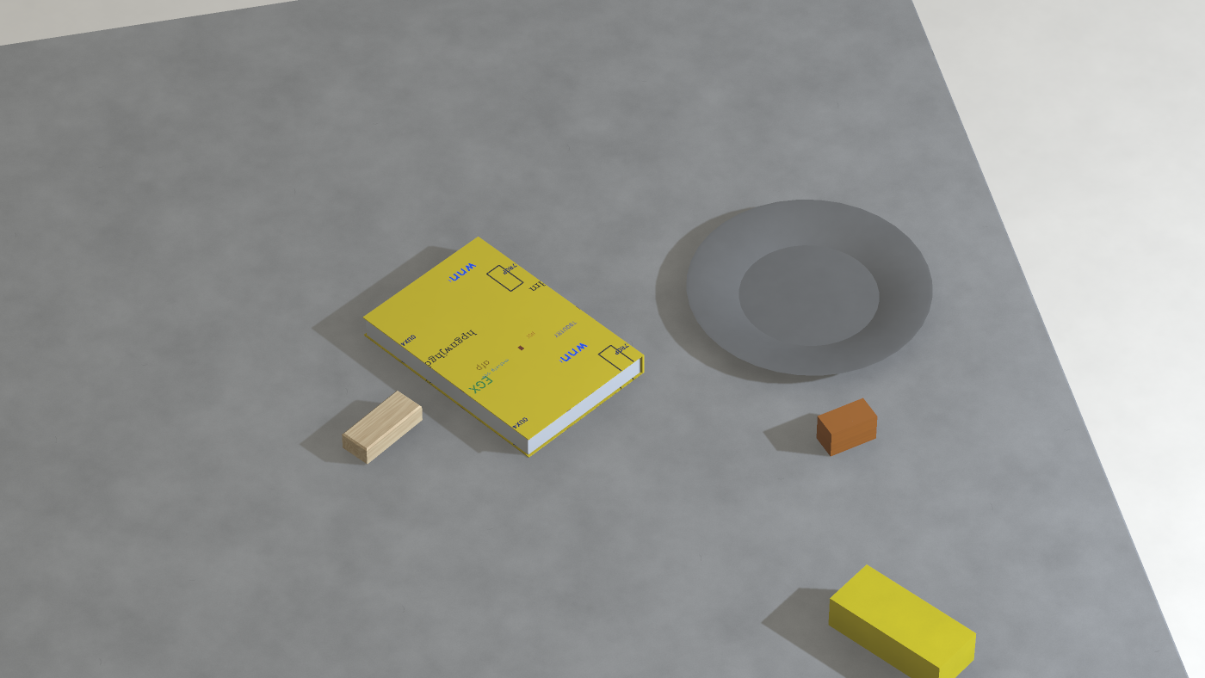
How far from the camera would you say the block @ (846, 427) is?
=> 3.78 metres
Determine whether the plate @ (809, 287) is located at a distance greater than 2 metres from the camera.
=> Yes
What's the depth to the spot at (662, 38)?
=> 4.14 metres
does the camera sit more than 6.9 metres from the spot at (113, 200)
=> No
